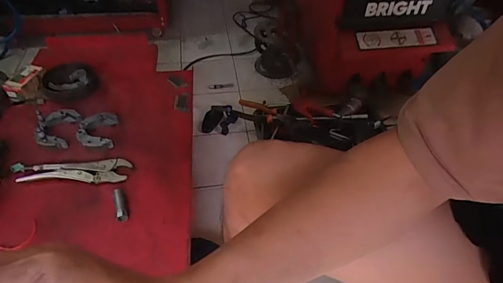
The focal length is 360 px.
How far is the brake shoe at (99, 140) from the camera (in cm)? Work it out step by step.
Opposite edges: (79, 123), (118, 123)
Real span across the line of sight ≈ 9.4 cm
Span in pixels = 118 − 79 = 39 px
Distance from the camera = focal length × real span ÷ span in pixels = 360 × 9.4 ÷ 39 = 86.8 cm
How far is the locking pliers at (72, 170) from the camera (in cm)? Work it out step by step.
Opposite edges: (13, 172), (134, 167)
Real span across the line of sight ≈ 25.8 cm
Span in pixels = √((134 − 13)² + (172 − 167)²) = 121 px
Distance from the camera = focal length × real span ÷ span in pixels = 360 × 25.8 ÷ 121 = 76.8 cm
